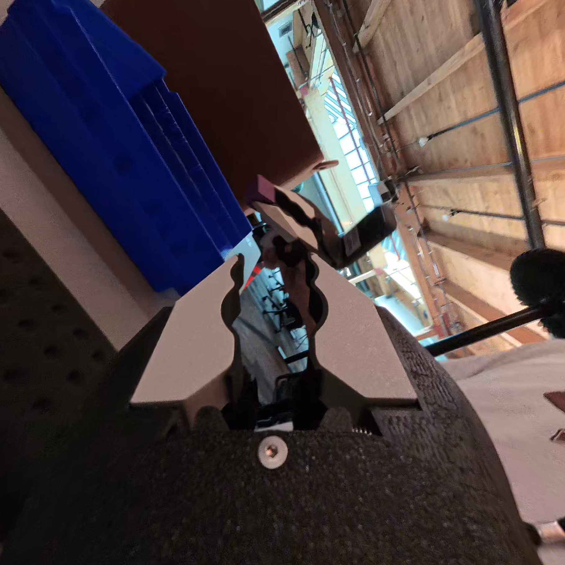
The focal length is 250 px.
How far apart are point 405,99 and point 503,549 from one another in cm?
471.0

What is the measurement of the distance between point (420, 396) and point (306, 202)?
0.307 m

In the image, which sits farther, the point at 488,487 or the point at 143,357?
the point at 143,357

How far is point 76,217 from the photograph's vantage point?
0.791 feet

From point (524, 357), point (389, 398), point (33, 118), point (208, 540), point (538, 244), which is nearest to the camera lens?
point (208, 540)

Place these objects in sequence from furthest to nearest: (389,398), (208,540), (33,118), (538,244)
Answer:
(538,244), (33,118), (389,398), (208,540)

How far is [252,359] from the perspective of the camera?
113.71 inches

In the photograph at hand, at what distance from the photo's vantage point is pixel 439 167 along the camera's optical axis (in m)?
4.027

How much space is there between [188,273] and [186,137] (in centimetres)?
26.9

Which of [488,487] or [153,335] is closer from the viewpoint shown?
[488,487]

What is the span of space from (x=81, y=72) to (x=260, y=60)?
0.292 m

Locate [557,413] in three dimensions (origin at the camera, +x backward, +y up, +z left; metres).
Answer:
(-0.232, -0.117, -0.246)

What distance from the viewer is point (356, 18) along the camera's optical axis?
406.7 cm

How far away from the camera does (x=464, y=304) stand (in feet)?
15.408

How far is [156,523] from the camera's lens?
4.1 cm

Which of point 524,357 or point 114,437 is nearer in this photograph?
point 114,437

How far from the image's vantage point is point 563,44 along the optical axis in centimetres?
186.0

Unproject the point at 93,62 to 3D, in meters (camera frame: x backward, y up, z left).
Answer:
(-0.208, 0.189, 0.163)

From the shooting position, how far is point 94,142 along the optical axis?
0.236 m

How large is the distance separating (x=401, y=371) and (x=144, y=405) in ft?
0.224

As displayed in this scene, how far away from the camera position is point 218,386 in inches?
2.66

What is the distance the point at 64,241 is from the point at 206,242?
123 millimetres

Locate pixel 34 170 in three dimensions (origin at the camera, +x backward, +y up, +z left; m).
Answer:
(-0.220, 0.102, 0.225)
